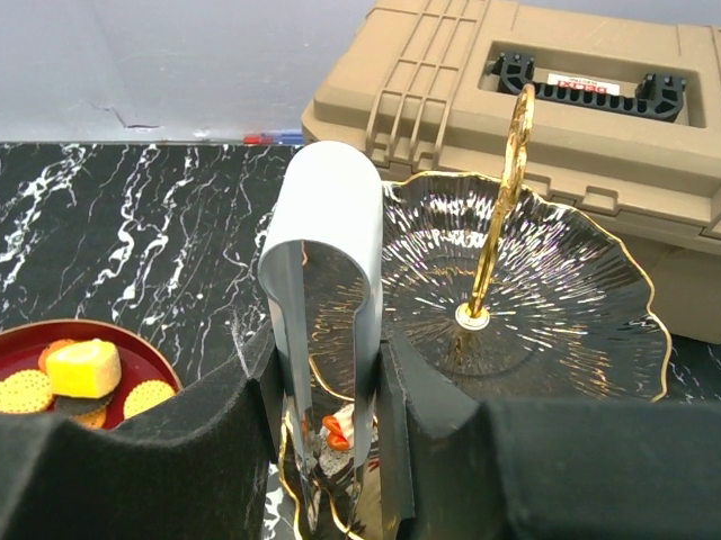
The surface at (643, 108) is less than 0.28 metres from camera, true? no
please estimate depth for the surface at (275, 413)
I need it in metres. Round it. roughly 0.12 metres
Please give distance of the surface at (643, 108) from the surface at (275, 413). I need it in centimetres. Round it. roughly 39 centimetres
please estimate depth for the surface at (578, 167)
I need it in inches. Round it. roughly 14 inches
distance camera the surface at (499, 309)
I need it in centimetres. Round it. roughly 23 centimetres
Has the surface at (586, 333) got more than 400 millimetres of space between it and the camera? no
